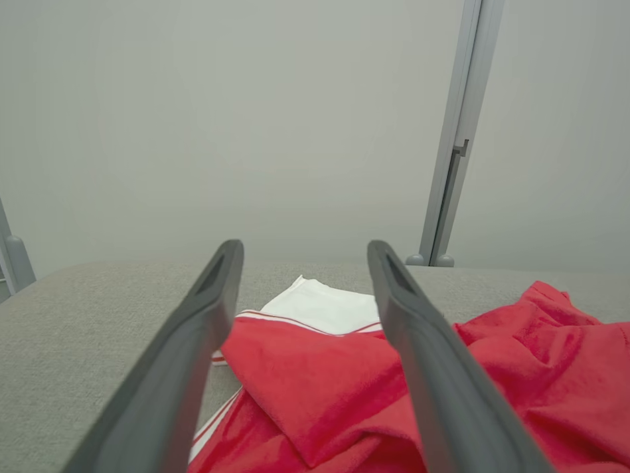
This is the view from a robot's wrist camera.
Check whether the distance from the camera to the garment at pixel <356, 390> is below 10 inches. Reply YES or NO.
YES
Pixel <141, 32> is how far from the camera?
23.2 inches
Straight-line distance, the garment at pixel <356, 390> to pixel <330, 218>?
21.4 inches
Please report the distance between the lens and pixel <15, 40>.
23.6 inches
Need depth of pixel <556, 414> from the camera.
8.2 inches
